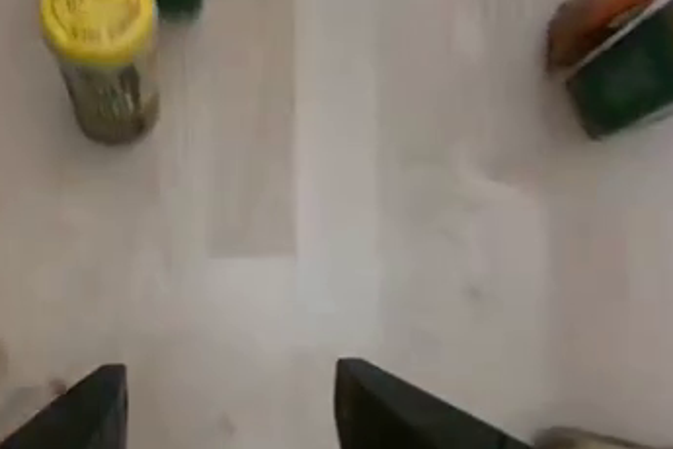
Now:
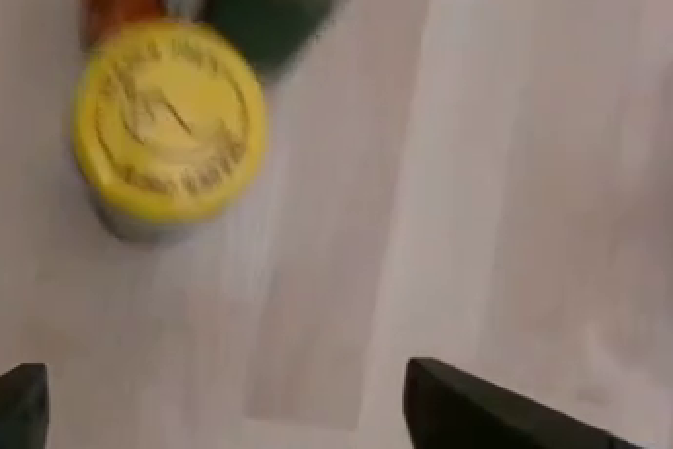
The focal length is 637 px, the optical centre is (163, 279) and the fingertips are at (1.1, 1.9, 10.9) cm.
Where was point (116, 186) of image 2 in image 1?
[69, 42]
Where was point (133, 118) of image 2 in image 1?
[74, 3]
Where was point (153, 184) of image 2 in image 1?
[89, 33]
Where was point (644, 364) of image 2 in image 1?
[508, 177]
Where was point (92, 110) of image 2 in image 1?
[50, 7]
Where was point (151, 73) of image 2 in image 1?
out of view
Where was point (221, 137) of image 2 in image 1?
[127, 4]
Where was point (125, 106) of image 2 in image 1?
out of view
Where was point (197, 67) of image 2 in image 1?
out of view
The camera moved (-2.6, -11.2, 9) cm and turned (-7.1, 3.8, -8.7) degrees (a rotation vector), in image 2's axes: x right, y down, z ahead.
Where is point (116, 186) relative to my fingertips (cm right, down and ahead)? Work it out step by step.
Match in image 1: (69, 42)
Lens distortion: small
Corrected for the turn = (69, 42) rotated by (7.1, -3.8, 8.7) degrees = (65, -72)
Shift in y = -72 - 186 = -258 px
Pixels from centre = -72 - 279 = -351 px
Depth = (focal length * move down - pixels from centre * move ahead) / shift = (637 * (-11.2) - (-351) * 9) / (-258) = (-7134.4 - (-3159)) / (-258) = -3975.4 / (-258) = 15.4 cm
Right of the camera = (x - centre x) * depth / focal length = (116 - 163) * 15.4 / 637 = -1.1 cm
Down from the camera = (y - centre y) * depth / focal length = (186 - 279) * 15.4 / 637 = -2.2 cm
Offset = (right, down, depth) - fingertips = (-1.1, -2.2, 15.4) - (1.1, 1.9, 10.9) = (-2.2, -4.1, 4.5) cm
Between the fingers? no
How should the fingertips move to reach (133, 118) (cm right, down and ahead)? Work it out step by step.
Match in image 1: (74, 3)
Lens distortion: small
Corrected for the turn = (74, 3) rotated by (7.1, -3.8, 8.7) degrees = (76, -114)
Shift in y = -114 - 118 = -232 px
Pixels from centre = -114 - 279 = -393 px
Depth = (focal length * move down - pixels from centre * move ahead) / shift = (637 * (-11.2) - (-393) * 9) / (-232) = (-7134.4 - (-3537)) / (-232) = -3597.4 / (-232) = 15.5 cm
Right of the camera = (x - centre x) * depth / focal length = (133 - 163) * 15.5 / 637 = -0.7 cm
Down from the camera = (y - centre y) * depth / focal length = (118 - 279) * 15.5 / 637 = -3.9 cm
Offset = (right, down, depth) - fingertips = (-0.7, -3.9, 15.5) - (1.1, 1.9, 10.9) = (-1.8, -5.8, 4.6) cm
Between the fingers? no
